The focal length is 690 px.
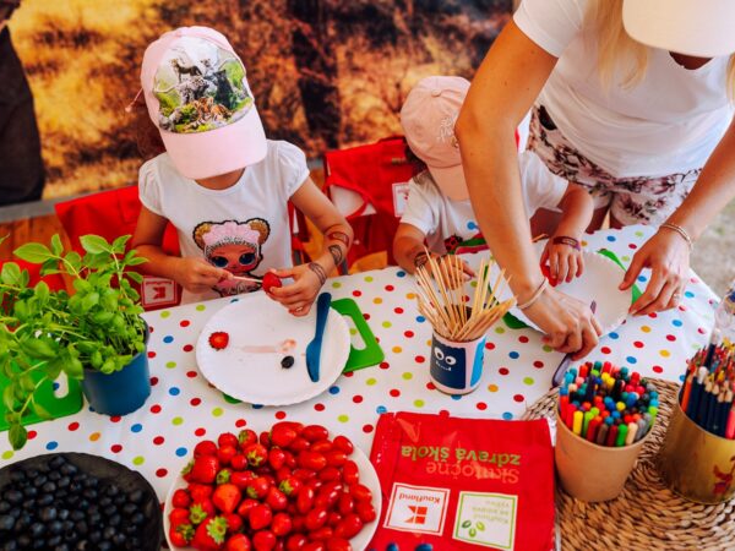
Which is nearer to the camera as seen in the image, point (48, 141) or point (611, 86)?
point (611, 86)

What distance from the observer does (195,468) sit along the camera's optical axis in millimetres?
984

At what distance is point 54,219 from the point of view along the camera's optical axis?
10.5 ft

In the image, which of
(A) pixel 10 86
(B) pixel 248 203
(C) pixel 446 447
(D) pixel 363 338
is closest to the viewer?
(C) pixel 446 447

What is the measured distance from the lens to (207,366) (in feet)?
4.07

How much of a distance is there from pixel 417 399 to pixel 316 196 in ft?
2.23

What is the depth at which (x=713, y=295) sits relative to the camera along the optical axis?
1397 mm

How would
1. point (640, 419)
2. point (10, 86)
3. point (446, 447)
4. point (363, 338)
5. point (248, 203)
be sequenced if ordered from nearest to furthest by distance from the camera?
1. point (640, 419)
2. point (446, 447)
3. point (363, 338)
4. point (248, 203)
5. point (10, 86)

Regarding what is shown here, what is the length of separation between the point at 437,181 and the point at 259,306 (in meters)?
0.54

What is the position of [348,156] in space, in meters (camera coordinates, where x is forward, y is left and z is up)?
(1.82, 0.05, 0.32)

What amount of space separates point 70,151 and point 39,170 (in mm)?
168

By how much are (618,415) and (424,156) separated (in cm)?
86

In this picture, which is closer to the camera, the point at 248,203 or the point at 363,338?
the point at 363,338

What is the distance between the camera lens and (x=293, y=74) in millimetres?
3254

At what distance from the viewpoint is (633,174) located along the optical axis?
5.58 ft

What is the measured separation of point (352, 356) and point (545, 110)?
0.89 metres

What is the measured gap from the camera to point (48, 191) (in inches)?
126

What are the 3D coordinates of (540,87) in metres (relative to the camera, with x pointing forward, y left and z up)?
(1.22, -0.31, 0.33)

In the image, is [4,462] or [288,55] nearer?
[4,462]

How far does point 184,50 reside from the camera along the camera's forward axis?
1317 mm

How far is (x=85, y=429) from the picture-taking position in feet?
3.76

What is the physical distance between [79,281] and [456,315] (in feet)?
1.92

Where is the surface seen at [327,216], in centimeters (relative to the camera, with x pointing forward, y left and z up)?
(168, 10, 14)
